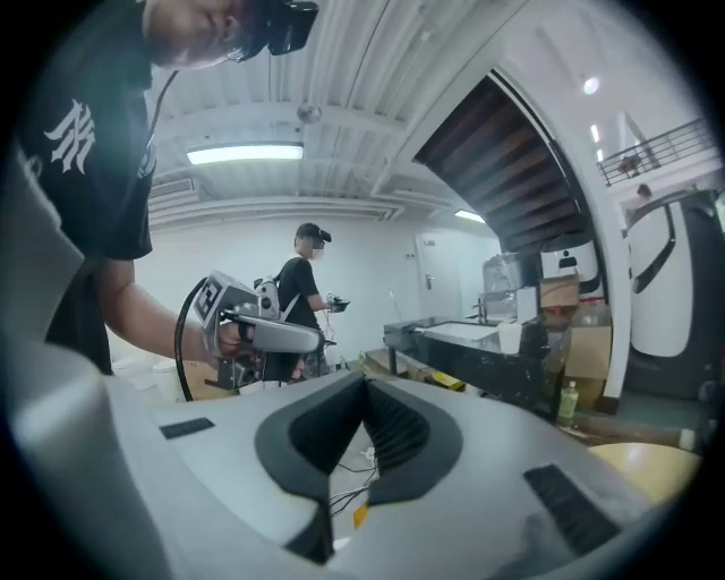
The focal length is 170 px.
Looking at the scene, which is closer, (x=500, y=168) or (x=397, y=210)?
(x=500, y=168)

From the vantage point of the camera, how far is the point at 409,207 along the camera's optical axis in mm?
3234

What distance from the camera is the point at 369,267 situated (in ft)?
9.364

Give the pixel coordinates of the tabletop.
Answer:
[650,467]

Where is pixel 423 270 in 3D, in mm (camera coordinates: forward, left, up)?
(3146, -1216, 319)

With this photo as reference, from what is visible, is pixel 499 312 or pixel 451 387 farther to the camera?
pixel 499 312

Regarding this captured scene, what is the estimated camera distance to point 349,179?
2.330 metres

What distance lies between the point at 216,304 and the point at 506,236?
308.5 centimetres

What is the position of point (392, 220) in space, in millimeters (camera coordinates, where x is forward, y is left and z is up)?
(3084, -632, 1249)

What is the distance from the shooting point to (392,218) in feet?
9.669

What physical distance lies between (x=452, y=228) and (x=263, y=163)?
3.756 metres

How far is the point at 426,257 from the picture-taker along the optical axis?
3203 mm

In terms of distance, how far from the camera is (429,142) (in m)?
1.442

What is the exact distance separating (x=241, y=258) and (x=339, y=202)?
1.678 m

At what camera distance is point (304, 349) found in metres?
0.172

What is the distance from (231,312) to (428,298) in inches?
129.11

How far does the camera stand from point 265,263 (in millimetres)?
2395

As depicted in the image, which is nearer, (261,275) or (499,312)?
(499,312)
